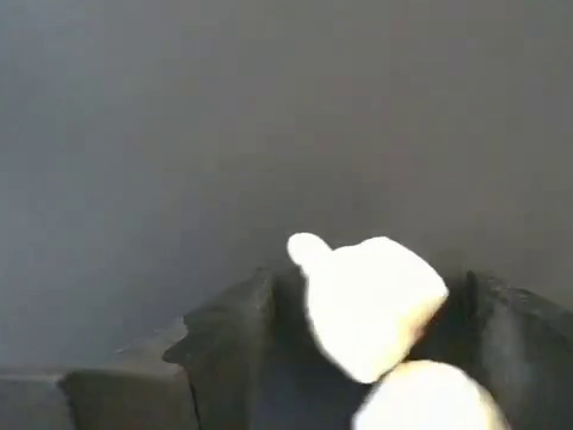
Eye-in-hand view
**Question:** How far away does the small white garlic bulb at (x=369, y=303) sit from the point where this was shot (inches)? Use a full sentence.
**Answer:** The distance from the camera to the small white garlic bulb at (x=369, y=303) is 4 inches.

